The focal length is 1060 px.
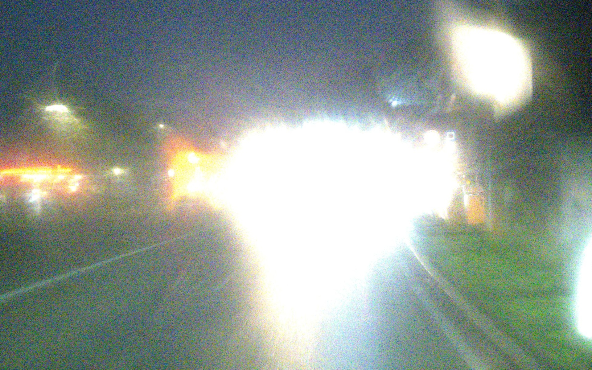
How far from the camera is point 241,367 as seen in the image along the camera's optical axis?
26.1ft

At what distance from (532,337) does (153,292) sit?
17.5 ft

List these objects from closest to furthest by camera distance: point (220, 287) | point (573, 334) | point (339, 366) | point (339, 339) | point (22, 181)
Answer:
point (339, 366) < point (573, 334) < point (339, 339) < point (220, 287) < point (22, 181)

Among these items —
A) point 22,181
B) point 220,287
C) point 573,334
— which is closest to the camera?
point 573,334

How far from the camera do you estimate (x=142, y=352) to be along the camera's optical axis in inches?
335

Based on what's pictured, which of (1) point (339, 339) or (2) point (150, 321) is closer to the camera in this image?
(1) point (339, 339)

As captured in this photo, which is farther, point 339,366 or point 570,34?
point 570,34

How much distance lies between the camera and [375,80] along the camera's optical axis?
42423mm

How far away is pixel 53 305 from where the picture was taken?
11181 mm

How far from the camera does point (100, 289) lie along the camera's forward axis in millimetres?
12598

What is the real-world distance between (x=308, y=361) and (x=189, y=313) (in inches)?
108

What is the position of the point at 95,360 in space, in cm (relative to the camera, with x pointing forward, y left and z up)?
(822, 154, -139)

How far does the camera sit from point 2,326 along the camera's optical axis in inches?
378

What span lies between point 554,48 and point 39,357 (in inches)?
585

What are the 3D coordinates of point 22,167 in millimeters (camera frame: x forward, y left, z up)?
(27640, 7092, 357)

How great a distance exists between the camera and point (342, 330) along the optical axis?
10045 millimetres

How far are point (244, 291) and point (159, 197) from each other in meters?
25.1

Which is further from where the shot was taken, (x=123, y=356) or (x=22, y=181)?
(x=22, y=181)

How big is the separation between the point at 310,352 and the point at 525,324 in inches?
88.1

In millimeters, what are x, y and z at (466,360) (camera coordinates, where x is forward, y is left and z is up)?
(8523, -1391, -1436)

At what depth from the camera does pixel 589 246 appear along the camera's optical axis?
8.54 m

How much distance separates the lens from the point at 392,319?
35.3 ft

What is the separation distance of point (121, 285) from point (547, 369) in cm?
664
